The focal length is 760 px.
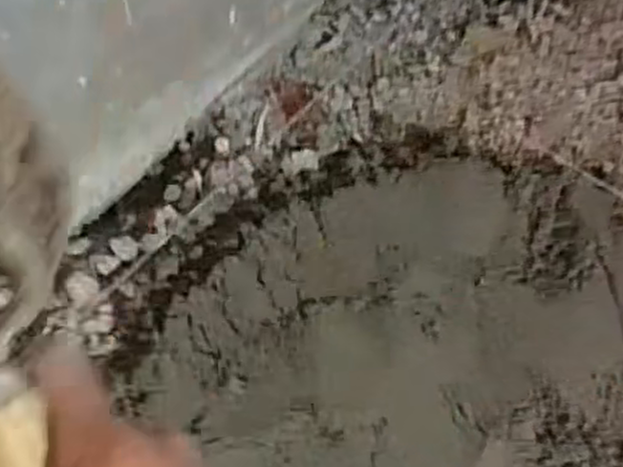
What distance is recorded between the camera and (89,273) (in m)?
0.82

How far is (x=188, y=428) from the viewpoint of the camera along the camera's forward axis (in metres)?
0.69

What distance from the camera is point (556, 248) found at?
33.57 inches

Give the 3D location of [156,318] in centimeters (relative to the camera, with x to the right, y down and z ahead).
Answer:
(-15.9, 8.7, 75.3)

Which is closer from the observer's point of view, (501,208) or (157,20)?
(157,20)

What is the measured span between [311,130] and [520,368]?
1.248 feet

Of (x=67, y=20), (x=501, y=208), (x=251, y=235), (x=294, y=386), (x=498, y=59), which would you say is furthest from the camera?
(x=498, y=59)

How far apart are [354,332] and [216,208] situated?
0.22 m

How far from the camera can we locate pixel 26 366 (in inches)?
9.45

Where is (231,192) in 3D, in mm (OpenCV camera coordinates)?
(-92, -45, 859)

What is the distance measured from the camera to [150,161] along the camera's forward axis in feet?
2.99

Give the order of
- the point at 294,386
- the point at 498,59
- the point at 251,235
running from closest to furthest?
1. the point at 294,386
2. the point at 251,235
3. the point at 498,59

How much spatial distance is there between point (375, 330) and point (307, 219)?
5.85 inches

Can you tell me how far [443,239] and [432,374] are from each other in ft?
0.56

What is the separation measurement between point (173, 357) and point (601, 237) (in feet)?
1.56

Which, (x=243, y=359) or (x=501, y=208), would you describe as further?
(x=501, y=208)

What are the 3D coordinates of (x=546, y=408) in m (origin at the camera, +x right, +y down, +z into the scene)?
(0.216, 0.165, 0.724)

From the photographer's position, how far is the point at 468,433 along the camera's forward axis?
0.71 m

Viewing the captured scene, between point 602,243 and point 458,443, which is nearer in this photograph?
point 458,443

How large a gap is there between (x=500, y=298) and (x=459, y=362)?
9.5cm

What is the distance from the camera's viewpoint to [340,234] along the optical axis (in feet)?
2.69

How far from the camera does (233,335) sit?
738 mm

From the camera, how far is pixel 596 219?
0.88 meters
